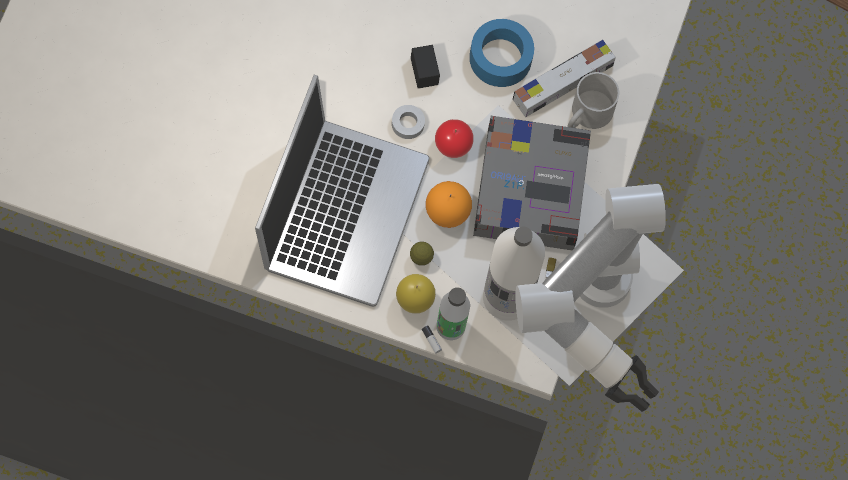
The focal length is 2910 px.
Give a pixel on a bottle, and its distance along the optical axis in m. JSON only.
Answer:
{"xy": [512, 270], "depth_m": 4.924}

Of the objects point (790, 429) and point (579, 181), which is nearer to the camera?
point (579, 181)

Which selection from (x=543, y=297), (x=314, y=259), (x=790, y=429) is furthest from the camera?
(x=790, y=429)

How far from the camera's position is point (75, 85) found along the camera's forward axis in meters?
5.256

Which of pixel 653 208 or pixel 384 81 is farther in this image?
pixel 384 81

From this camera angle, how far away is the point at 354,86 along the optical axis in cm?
528.9

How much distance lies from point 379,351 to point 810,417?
888 millimetres

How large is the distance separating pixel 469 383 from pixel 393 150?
0.826 m

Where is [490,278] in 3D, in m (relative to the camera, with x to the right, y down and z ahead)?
(0.115, 0.066, 5.029)

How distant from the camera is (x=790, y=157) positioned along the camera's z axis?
613.1 cm

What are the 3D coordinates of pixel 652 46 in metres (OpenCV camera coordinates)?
(0.420, -0.356, 5.353)

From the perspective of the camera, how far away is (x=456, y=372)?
5918 millimetres

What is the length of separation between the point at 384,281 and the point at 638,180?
109.5 centimetres

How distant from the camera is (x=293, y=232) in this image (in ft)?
16.955

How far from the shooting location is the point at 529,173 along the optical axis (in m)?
5.182

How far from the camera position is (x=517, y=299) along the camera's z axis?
4780 mm

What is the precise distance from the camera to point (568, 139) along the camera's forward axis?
5210 mm

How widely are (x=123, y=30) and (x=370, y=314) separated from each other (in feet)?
2.308
